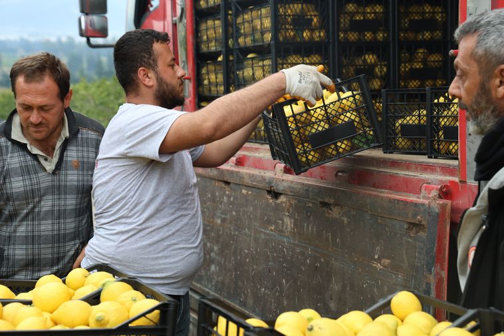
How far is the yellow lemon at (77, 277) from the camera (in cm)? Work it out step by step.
Opposite edges: (81, 268), (71, 288)
True span ≈ 9.2 cm
Span in pixels = √((81 − 71)² + (288 − 268)²) = 22 px
Focal length ≈ 680 px
Depth = focal length × true span / span in pixels = 680 × 9.2 / 22 = 284.4 cm
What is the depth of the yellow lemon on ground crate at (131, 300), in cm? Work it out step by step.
Opposite edges: (121, 304), (139, 291)
True span ≈ 7.7 cm
Span in pixels = √((139 − 121)² + (304 − 291)²) = 22 px
Depth = focal length × true span / span in pixels = 680 × 7.7 / 22 = 238.0 cm
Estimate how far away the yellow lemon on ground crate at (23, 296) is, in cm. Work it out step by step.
Opposite edges: (16, 296), (32, 296)
True span ≈ 6.4 cm
Span in pixels = 32 − 16 = 16 px
Depth = focal length × true span / span in pixels = 680 × 6.4 / 16 = 272.0 cm
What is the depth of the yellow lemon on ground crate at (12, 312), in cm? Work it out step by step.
Opposite edges: (18, 302), (6, 321)
True span ≈ 7.8 cm
Span in pixels = √((18 − 6)² + (321 − 302)²) = 22 px
Depth = focal length × true span / span in pixels = 680 × 7.8 / 22 = 241.1 cm
